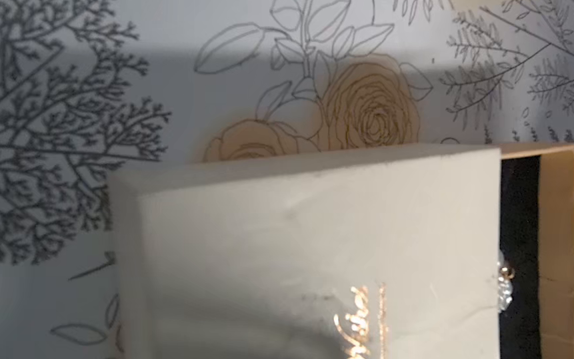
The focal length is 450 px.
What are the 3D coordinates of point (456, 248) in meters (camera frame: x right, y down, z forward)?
(0.043, 0.016, 0.107)

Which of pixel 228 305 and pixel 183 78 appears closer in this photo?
pixel 228 305

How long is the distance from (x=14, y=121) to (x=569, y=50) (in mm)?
205

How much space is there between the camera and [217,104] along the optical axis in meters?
0.116

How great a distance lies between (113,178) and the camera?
102 mm

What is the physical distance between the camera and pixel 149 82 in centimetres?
10.9

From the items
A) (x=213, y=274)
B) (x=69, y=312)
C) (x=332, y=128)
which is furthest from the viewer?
(x=332, y=128)

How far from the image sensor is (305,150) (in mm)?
128

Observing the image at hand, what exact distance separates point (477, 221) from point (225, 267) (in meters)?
0.065

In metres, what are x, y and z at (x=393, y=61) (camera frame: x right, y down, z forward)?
(0.035, -0.036, 0.139)

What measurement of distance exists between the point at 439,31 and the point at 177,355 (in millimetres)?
123

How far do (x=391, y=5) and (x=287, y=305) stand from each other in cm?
9.5

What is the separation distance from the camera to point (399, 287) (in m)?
0.100

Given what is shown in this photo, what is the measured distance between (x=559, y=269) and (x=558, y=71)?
0.085 m

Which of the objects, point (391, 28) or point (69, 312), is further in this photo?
point (391, 28)

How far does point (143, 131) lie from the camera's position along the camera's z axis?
10.9 centimetres

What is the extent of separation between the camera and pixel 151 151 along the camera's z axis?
0.362ft

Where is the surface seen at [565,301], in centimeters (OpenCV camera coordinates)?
(10.0, 4.1, 14.9)

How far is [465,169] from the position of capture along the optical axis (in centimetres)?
10.5

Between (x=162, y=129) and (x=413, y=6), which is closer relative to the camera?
(x=162, y=129)

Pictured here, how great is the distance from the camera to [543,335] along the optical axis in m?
0.158

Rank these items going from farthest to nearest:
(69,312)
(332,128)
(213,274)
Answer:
1. (332,128)
2. (69,312)
3. (213,274)

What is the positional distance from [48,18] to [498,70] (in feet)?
0.476
